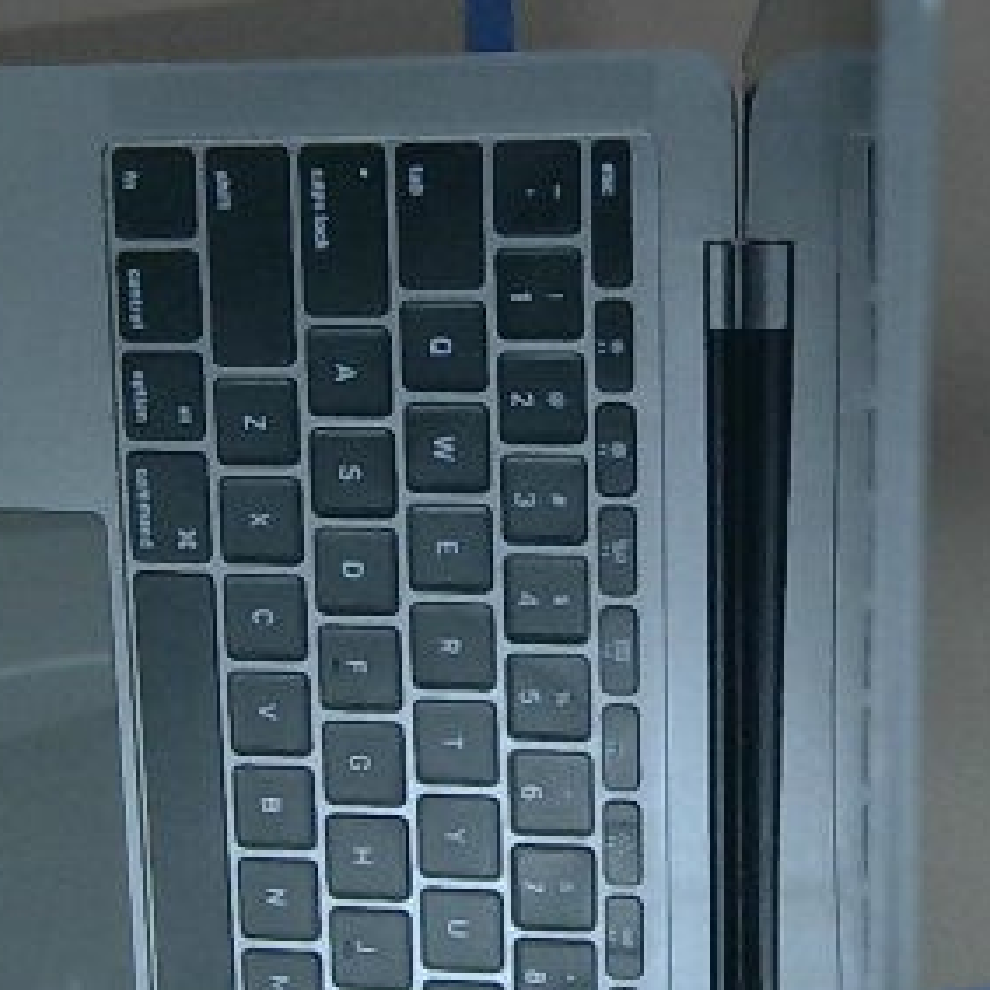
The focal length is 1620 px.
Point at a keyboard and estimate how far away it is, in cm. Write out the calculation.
Position in the image: (386, 341)
Endpoints: (141, 760), (638, 747)
Size in pixels = sqrt((638 - 141)^2 + (760 - 747)^2) = 497 px
Real size: about 10.0 cm
Depth = focal length * real size / size in pixels = 1620 * 10.0 / 497 = 32.6 cm
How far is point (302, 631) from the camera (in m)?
0.322
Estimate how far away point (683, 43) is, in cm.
33.4
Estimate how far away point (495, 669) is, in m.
0.324
